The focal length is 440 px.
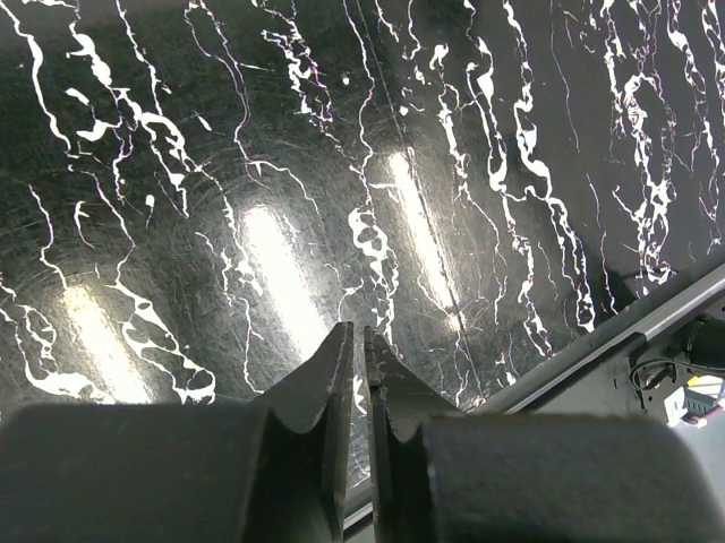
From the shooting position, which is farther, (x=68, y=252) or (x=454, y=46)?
(x=454, y=46)

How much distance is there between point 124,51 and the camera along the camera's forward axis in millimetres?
256

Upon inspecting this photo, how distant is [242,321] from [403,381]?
22.5 centimetres

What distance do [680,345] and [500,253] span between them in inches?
10.42

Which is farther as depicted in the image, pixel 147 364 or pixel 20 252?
pixel 147 364

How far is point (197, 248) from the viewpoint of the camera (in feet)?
0.934

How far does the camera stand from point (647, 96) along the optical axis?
1.414ft

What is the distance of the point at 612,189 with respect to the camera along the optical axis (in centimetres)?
42.7

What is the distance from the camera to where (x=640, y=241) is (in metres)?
0.452

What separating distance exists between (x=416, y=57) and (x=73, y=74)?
0.740 ft

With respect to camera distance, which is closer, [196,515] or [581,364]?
[196,515]

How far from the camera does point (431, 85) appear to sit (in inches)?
13.27

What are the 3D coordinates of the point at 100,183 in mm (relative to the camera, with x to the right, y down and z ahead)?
(-156, -55, 259)

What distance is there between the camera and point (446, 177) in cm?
35.2

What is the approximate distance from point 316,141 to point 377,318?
0.138m

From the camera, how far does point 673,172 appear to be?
0.460 metres

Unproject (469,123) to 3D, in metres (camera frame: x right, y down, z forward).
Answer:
(0.085, -0.122, 0.354)

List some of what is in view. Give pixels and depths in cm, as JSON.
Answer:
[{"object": "marbled table", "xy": [227, 113], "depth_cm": 28.2}]
